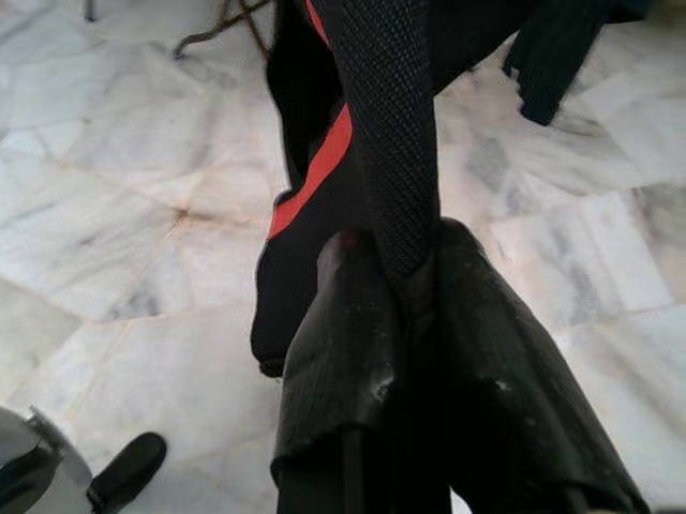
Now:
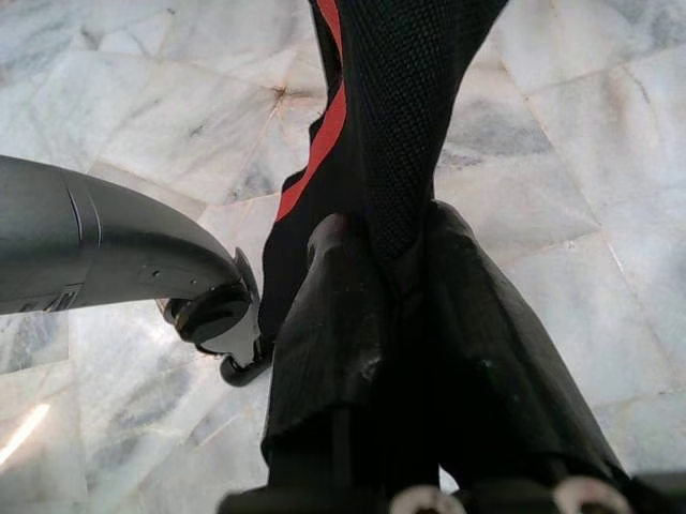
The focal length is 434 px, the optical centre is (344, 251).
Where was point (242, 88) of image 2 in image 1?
[144, 204]
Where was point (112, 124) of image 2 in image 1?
out of view
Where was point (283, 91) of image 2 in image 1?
[185, 212]
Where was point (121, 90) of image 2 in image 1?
[13, 189]
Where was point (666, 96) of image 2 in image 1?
[518, 257]
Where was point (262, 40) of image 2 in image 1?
[172, 160]
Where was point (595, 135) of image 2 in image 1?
hidden
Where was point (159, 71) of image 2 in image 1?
[59, 175]
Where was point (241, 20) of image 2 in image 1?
[155, 140]
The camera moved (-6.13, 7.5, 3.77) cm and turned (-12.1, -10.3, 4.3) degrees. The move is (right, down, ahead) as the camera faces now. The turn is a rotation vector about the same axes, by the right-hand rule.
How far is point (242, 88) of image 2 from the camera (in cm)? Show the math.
In image 1: (144, 204)
Lens distortion: small
Without the rotation = (144, 204) rotated by (12.1, 10.3, -4.3) degrees = (220, 126)
Shift in y = 126 - 88 = 38 px
Pixels from centre = 126 - 251 = -125 px
Depth = (focal length * move down - pixels from centre * move ahead) / shift = (434 * 7.5 - (-125) * 3.77) / 38 = (3255 - (-471.25)) / 38 = 3726.25 / 38 = 98.1 cm
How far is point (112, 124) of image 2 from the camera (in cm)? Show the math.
In image 1: out of view, so can't triangulate
Estimated depth ≈ 100.6 cm
